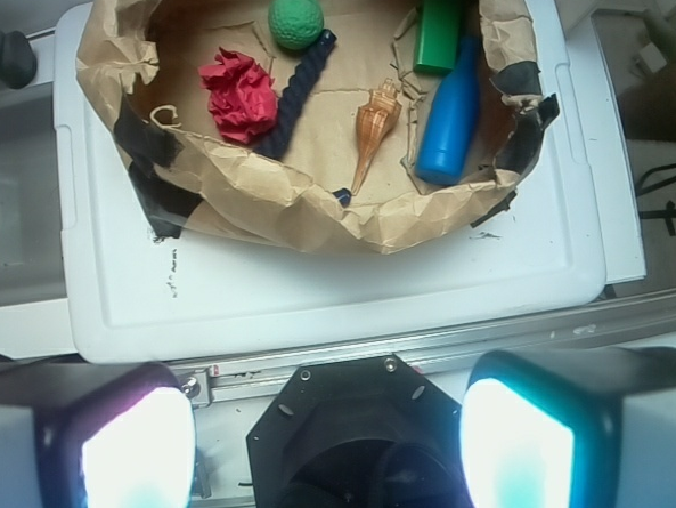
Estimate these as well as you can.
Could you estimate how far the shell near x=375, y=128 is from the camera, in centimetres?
26.5 cm
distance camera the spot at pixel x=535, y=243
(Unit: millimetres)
285 mm
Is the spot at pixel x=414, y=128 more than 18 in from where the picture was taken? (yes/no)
no
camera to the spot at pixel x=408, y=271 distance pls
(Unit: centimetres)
28.0 cm
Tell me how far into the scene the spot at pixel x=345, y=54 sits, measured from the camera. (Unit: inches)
11.3 in
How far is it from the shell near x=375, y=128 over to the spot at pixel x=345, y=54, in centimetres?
7.2 cm
